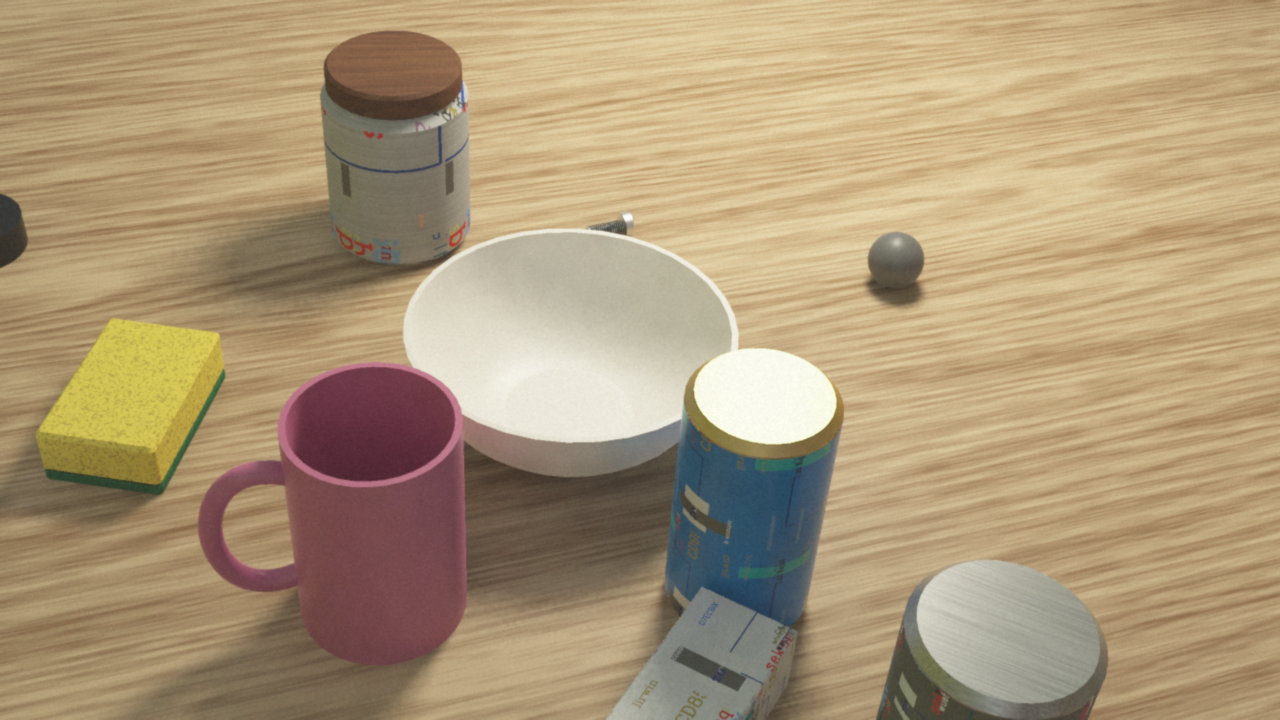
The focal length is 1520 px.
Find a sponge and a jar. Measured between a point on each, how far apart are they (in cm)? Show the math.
Sponge: at (132, 407), depth ≈ 72.7 cm
Jar: at (396, 146), depth ≈ 81.4 cm
Difference in the image plane ≈ 17.7 cm
Depth difference = 81.4 - 72.7 = 8.7 cm
Distance = √(difference in the image plane² + depth difference²) = √(17.7² + 8.7²) = 19.7 cm
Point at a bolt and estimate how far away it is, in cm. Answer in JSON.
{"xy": [617, 225], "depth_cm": 89.8}
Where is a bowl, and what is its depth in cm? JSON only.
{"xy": [568, 346], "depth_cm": 81.6}
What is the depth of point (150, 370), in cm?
74.7
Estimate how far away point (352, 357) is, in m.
0.810
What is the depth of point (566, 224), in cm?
91.3
